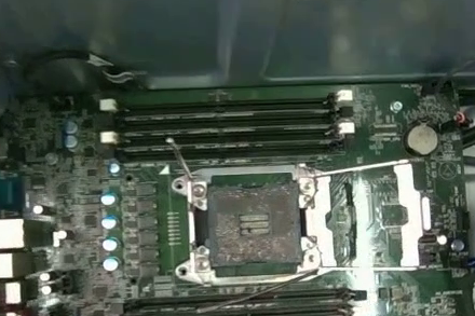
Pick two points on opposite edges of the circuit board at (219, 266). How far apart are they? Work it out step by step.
Actual span: about 25.6 cm
Opposite edges: (72, 271), (466, 259)
Span in the image = sqrt((466 - 72)^2 + (271 - 259)^2) = 394 px
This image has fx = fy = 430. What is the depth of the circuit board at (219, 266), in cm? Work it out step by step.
Distance = focal length * actual span / span in the image = 430 * 25.6 / 394 = 27.9 cm
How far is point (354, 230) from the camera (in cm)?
28.1
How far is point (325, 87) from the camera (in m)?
0.282
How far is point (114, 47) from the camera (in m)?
0.226
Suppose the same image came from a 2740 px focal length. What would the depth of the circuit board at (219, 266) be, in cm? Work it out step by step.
Distance = focal length * actual span / span in the image = 2740 * 25.6 / 394 = 178.0 cm
